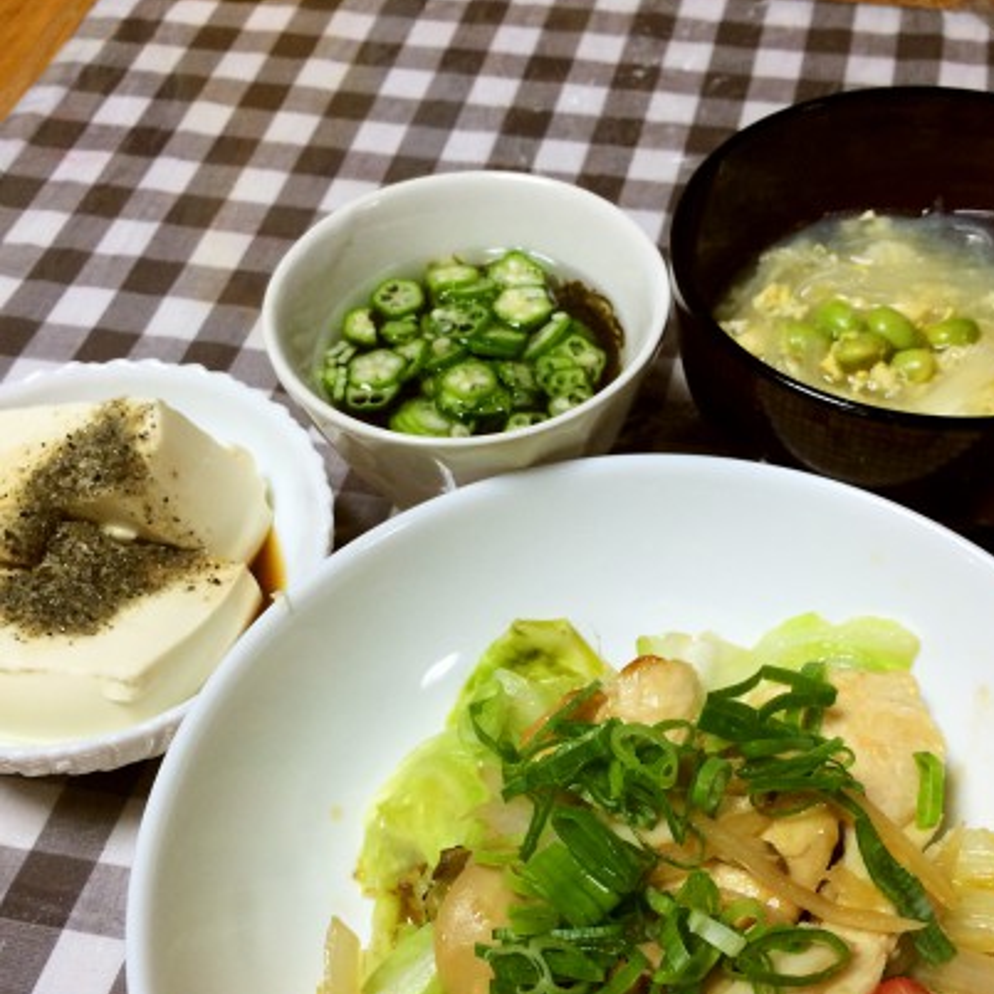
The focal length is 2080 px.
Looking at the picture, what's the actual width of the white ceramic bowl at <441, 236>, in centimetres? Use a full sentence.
The white ceramic bowl at <441, 236> is roughly 11.0 cm across.

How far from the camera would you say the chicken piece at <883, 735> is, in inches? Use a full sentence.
The distance between the lens and the chicken piece at <883, 735> is 18.8 in.

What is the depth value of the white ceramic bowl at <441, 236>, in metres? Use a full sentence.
From the viewpoint of this photo, the white ceramic bowl at <441, 236> is 0.587 m away.

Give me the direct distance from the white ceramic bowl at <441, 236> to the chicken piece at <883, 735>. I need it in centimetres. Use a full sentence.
The 3D distance between the white ceramic bowl at <441, 236> and the chicken piece at <883, 735> comes to 20.7 cm.

